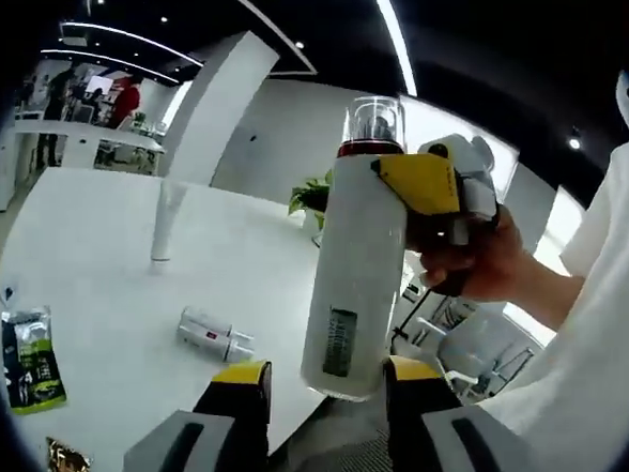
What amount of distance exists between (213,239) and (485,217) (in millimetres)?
674

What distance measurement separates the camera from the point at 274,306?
47.9 centimetres

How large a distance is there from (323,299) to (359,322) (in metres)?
0.019

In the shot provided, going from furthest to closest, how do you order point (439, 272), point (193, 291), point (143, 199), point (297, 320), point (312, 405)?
point (143, 199)
point (297, 320)
point (193, 291)
point (312, 405)
point (439, 272)

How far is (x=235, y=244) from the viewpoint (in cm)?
68.7

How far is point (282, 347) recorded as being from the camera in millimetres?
368

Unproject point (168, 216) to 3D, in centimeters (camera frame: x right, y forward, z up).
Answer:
(-26.1, 34.3, 4.0)

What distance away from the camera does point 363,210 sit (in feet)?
0.312

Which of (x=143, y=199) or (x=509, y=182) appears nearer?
(x=143, y=199)

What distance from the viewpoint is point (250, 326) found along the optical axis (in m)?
0.379

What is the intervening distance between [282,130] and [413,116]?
184.2cm

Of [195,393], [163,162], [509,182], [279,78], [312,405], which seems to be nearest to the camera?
[195,393]

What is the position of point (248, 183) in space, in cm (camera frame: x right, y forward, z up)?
(-100.8, 331.4, 81.4)

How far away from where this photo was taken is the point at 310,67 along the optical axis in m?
2.748

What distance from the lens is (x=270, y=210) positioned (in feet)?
4.561

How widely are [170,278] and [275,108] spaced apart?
3520 mm

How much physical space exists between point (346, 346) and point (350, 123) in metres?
0.112

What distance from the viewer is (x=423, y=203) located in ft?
0.310

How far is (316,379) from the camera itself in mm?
87

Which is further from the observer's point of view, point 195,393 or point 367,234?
point 195,393

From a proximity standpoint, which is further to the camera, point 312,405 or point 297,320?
point 297,320

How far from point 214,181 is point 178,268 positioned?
3644mm

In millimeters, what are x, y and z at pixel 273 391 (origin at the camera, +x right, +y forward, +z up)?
(-62, 265, -220)
